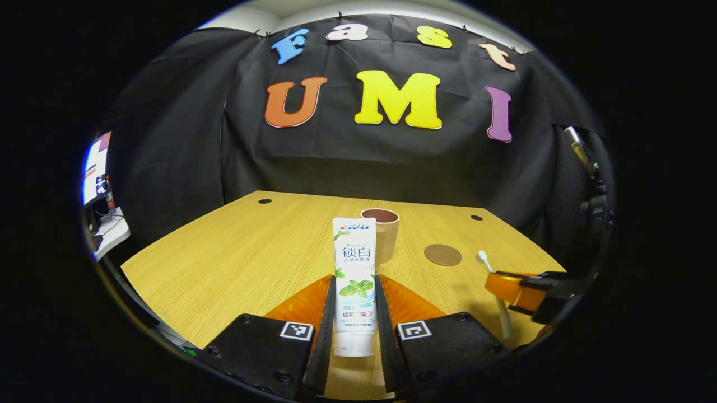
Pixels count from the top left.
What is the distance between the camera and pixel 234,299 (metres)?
0.188 m.
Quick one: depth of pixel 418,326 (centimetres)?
Close to 6.5 cm.
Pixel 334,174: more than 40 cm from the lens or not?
yes
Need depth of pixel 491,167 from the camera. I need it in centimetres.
Around 58.9 cm.
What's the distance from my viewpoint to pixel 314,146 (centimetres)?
Maybe 66.9 cm.
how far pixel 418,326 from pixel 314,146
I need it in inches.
That's roughly 28.5 in.
